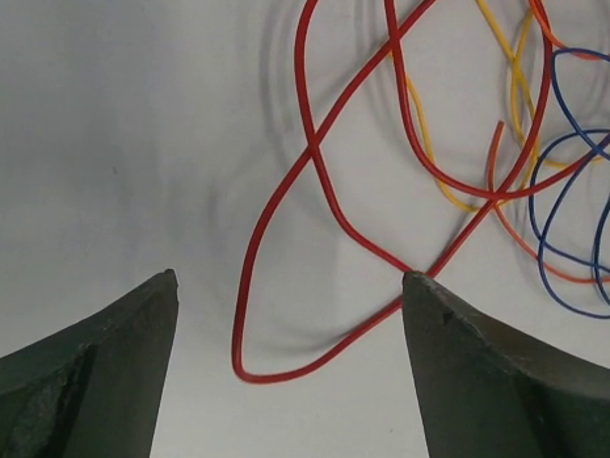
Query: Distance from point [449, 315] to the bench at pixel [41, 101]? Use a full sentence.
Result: The distance separating the bench at pixel [41, 101] and point [449, 315] is roughly 13.3cm.
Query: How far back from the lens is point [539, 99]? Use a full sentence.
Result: Point [539, 99] lies at roughly 21.1cm from the camera.
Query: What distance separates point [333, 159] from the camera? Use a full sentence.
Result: The z-distance from the camera to point [333, 159] is 19.2cm.
